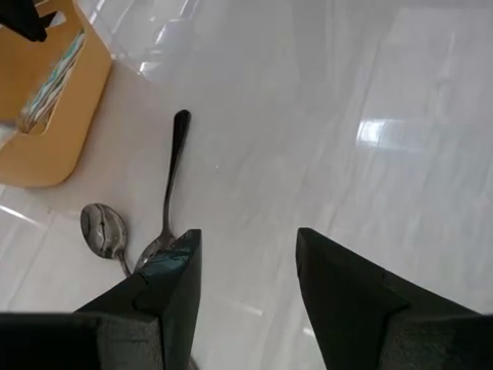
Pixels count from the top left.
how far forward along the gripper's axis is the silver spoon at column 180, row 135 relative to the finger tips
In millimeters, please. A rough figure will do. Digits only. 205
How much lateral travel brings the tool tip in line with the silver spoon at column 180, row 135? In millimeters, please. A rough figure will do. left 41
